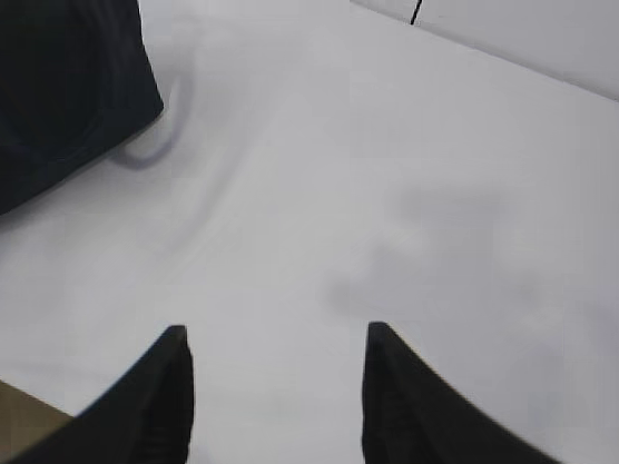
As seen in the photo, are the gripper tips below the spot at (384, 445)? No.
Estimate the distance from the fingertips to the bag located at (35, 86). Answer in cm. 38.5 cm.
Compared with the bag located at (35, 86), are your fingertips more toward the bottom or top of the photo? Bottom.
